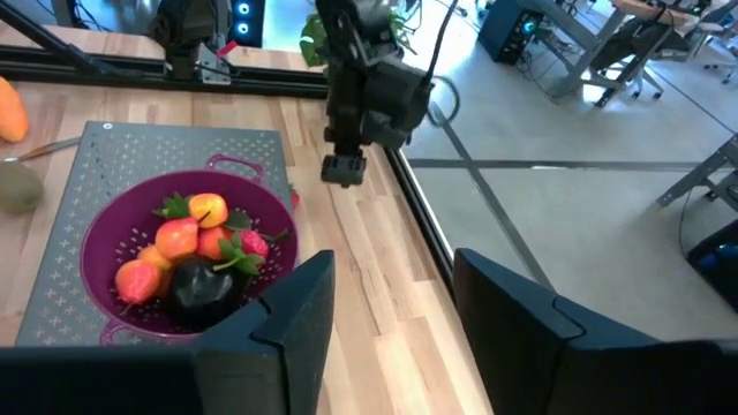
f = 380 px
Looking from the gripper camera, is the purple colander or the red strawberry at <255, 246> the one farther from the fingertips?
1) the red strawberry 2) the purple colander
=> 2
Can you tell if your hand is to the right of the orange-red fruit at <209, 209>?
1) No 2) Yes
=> 2
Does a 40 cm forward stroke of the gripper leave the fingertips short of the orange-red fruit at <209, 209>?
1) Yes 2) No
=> 2
